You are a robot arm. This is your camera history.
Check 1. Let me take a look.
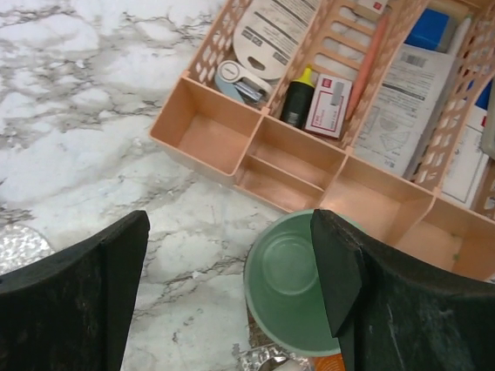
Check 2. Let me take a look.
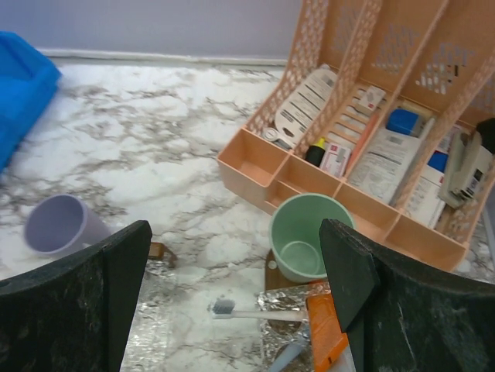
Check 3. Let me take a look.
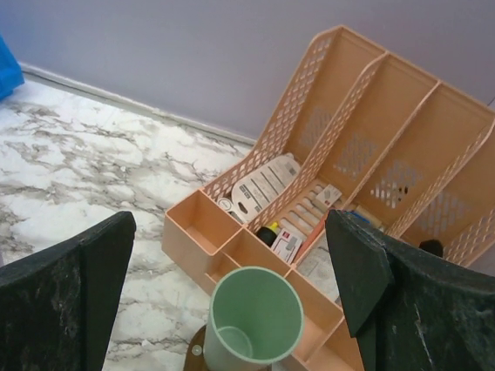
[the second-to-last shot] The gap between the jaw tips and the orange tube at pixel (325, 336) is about 185 millimeters.
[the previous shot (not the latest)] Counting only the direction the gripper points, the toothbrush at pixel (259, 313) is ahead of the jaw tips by 16 millimeters.
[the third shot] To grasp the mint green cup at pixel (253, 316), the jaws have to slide right.
